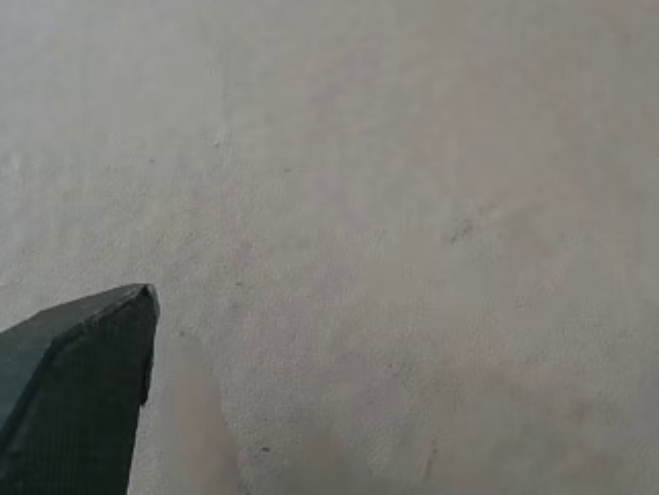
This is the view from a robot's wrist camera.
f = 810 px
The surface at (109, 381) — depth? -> Roughly 3.3 inches
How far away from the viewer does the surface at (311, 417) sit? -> Roughly 4.4 inches
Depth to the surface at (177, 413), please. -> Roughly 4.5 inches
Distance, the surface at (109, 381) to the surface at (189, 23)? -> Roughly 3.6 inches
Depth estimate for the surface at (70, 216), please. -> Roughly 5.2 inches
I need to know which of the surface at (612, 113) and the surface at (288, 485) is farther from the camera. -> The surface at (612, 113)
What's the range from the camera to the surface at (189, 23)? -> Roughly 6.1 inches
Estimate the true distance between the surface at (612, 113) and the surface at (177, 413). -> Roughly 3.5 inches
